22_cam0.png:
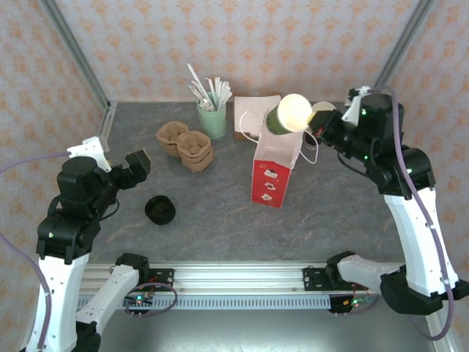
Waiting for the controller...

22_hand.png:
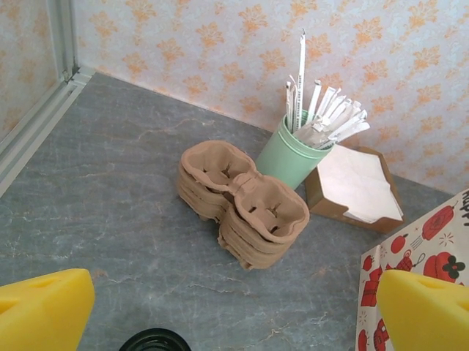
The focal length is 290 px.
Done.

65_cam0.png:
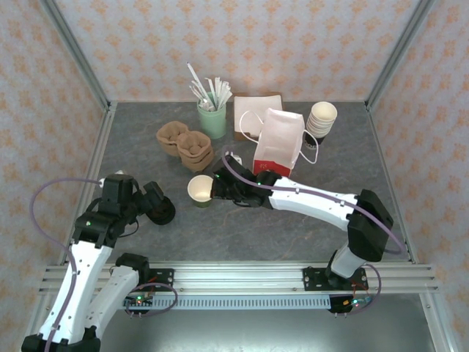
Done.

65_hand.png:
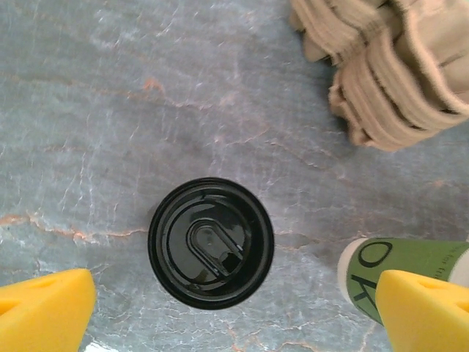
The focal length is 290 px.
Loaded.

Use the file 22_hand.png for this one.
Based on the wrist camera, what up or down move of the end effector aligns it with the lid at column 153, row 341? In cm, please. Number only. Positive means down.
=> 24.9
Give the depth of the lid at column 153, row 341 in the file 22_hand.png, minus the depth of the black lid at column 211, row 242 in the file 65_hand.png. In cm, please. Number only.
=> 11.1
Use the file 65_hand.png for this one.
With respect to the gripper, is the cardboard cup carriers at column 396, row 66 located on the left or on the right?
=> right
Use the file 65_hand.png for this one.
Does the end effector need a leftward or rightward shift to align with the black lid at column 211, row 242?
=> left
